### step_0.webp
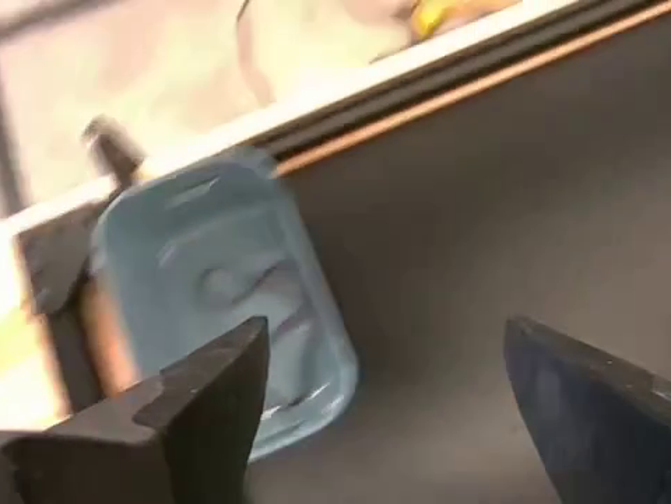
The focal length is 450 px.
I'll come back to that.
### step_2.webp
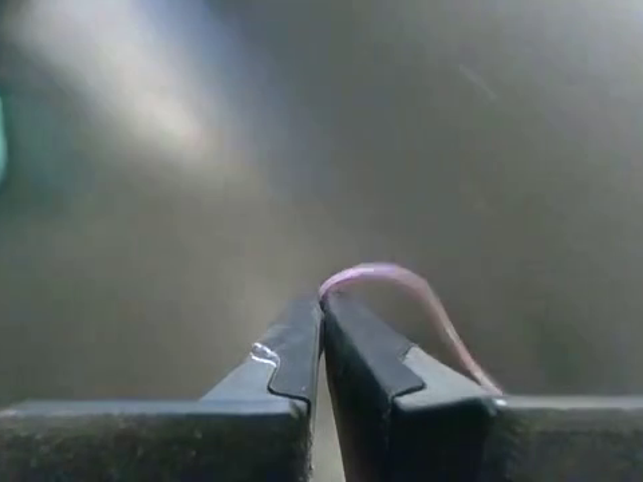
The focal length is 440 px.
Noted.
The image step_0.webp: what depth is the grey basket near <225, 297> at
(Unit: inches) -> It's about 11.2 inches away.
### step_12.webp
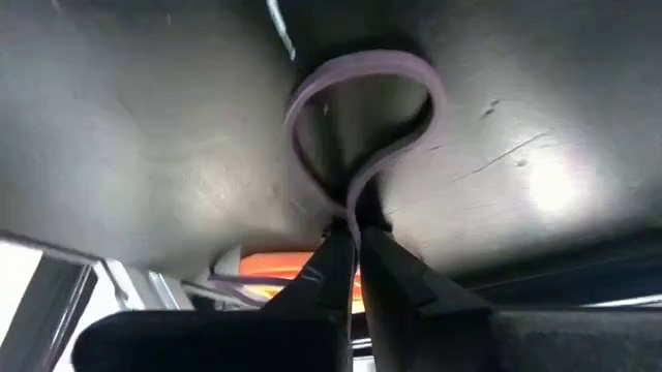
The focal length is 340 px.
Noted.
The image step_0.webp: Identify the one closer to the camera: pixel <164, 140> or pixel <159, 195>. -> Pixel <159, 195>, by the look of it.
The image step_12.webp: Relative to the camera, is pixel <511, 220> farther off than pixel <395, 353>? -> yes
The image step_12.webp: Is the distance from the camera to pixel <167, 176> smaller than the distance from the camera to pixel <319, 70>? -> no
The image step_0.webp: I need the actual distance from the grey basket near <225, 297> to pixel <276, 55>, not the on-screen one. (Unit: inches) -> Somewhere around 45.6 inches.
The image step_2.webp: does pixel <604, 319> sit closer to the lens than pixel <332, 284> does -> yes
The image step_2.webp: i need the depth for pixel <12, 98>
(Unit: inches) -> It's about 11.5 inches away.
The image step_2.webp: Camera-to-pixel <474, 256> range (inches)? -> The depth is 7.1 inches.
